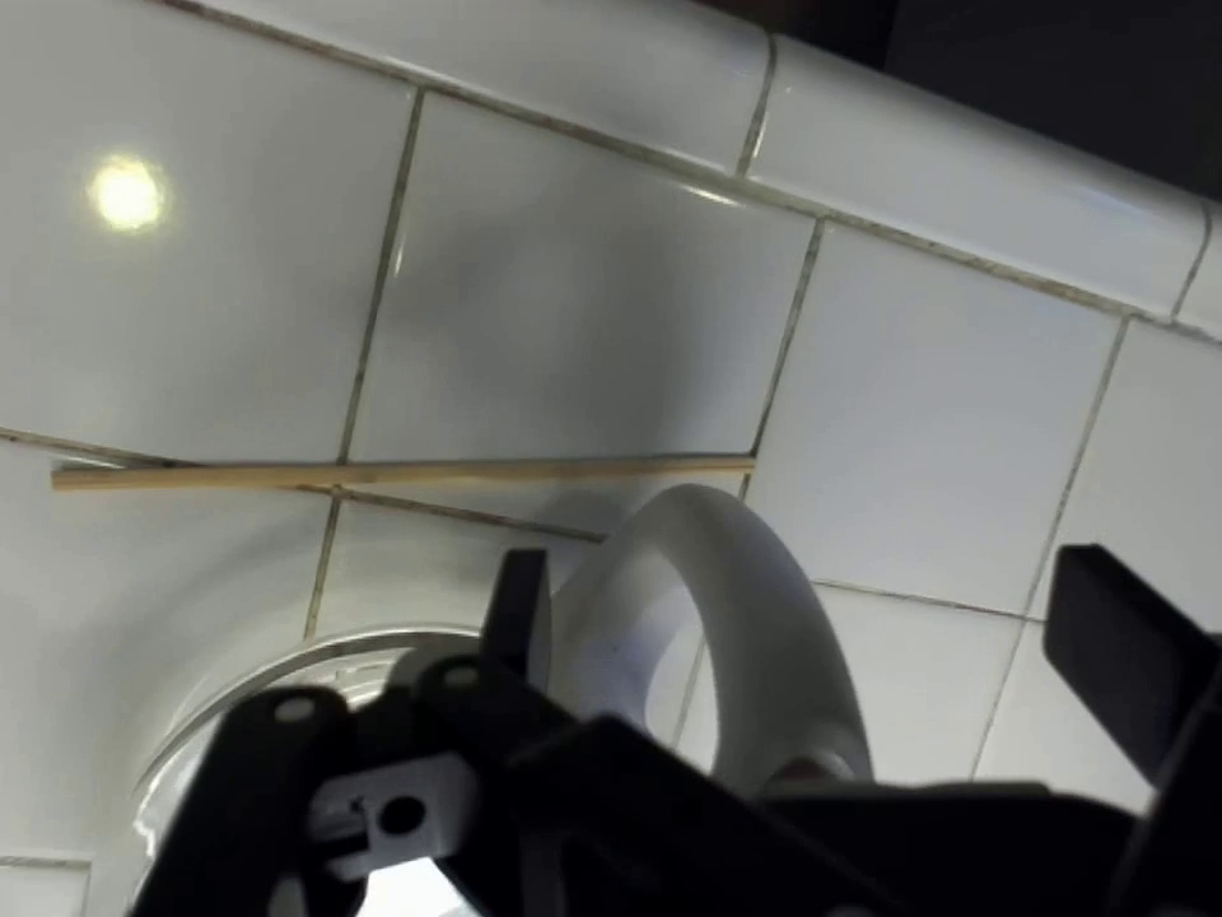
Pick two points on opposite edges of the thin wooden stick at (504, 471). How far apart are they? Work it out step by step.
Actual size ≈ 18.1 cm
Edges: (51, 480), (754, 467)
Size in the image = √((754 − 51)² + (480 − 467)²) = 703 px
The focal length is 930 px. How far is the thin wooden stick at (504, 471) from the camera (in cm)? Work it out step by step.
Depth = focal length × actual size / size in the image = 930 × 18.1 / 703 = 23.9 cm
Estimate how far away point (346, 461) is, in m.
0.242
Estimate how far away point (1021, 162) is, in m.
0.272
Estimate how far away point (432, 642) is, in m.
0.257
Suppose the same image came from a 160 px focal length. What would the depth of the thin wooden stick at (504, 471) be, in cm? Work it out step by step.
Depth = focal length × actual size / size in the image = 160 × 18.1 / 703 = 4.1 cm
